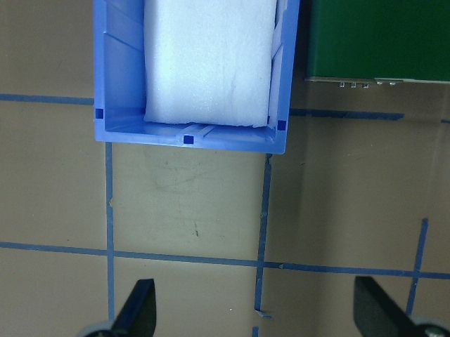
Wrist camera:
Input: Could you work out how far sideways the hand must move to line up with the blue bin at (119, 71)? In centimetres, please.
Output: 13 cm left
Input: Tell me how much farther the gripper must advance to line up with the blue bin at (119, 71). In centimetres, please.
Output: 22 cm
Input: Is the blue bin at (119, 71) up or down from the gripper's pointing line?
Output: up
